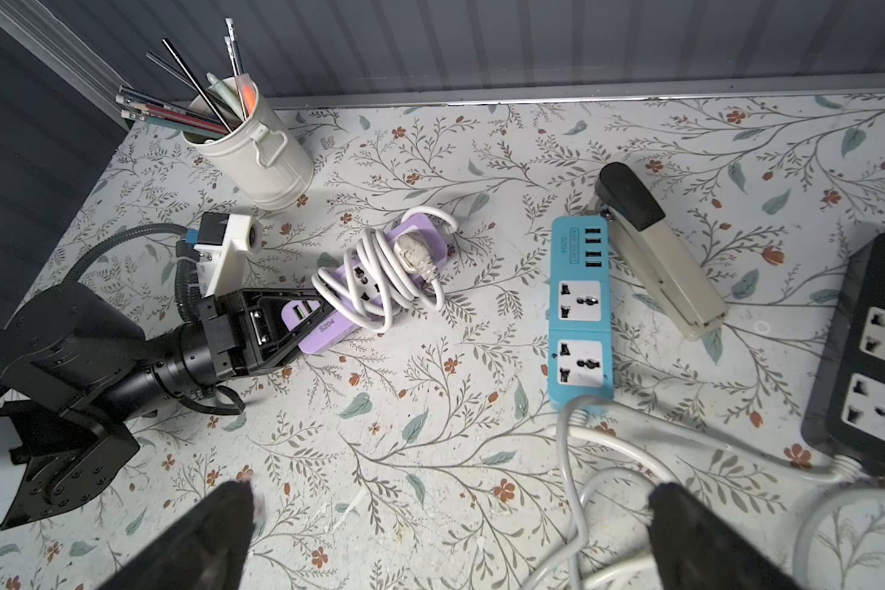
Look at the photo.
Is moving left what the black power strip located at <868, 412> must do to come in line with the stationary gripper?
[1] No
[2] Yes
2
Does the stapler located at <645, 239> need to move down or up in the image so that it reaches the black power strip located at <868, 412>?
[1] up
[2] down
2
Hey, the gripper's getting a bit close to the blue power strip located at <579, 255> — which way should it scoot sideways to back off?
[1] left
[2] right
1
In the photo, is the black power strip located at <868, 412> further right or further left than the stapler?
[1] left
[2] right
2
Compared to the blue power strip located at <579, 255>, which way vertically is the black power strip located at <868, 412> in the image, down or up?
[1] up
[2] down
2
